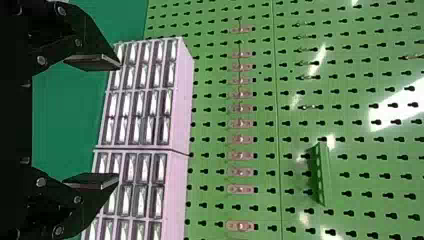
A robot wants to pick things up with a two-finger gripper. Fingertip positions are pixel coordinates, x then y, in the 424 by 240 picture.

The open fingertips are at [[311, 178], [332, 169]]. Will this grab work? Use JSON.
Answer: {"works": true}

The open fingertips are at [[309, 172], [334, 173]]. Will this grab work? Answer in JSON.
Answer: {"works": true}

